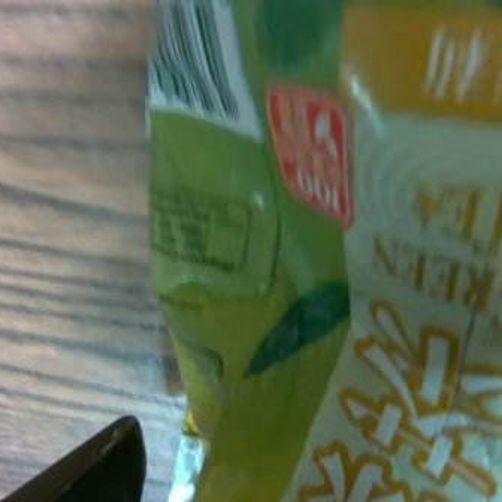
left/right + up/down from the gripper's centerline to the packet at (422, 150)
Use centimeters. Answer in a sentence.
1.5 centimetres to the right and 6.0 centimetres up should do it.
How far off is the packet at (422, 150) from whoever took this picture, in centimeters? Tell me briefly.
Estimated at 5.8 centimetres.
